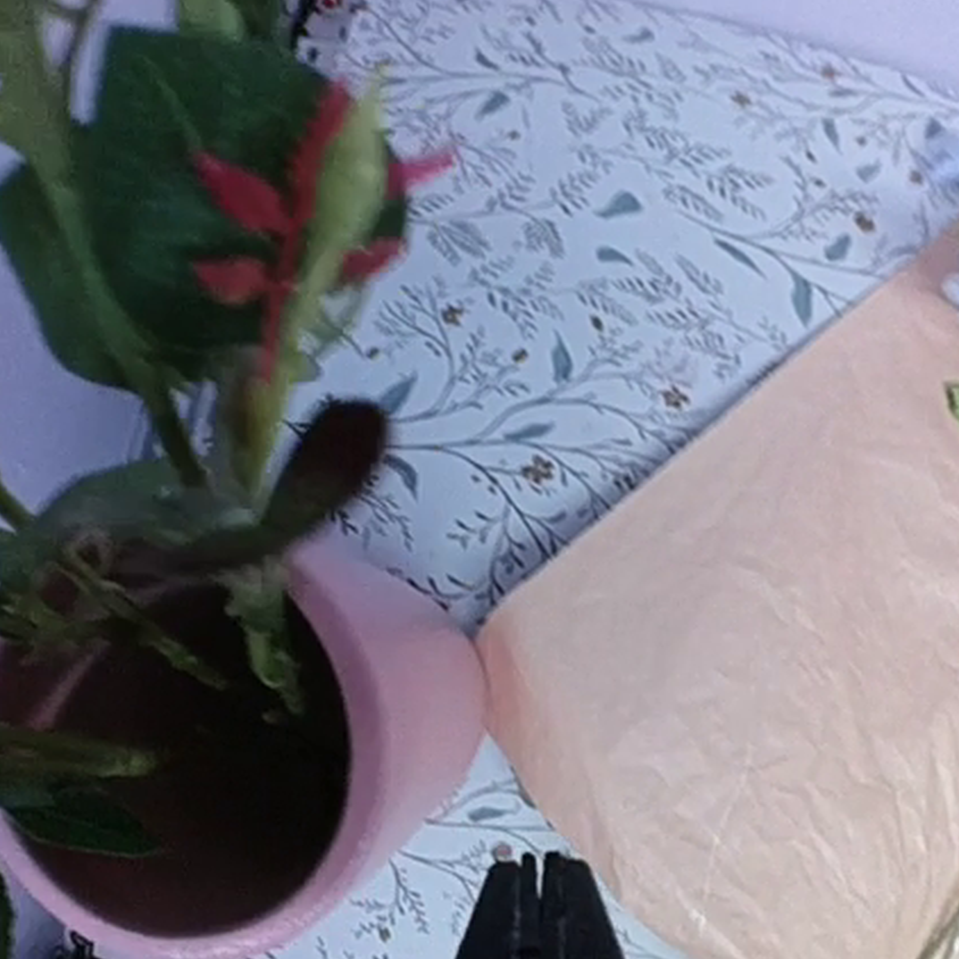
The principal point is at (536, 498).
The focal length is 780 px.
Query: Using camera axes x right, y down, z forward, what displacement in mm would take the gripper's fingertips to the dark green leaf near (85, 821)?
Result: (-84, 8, 25)
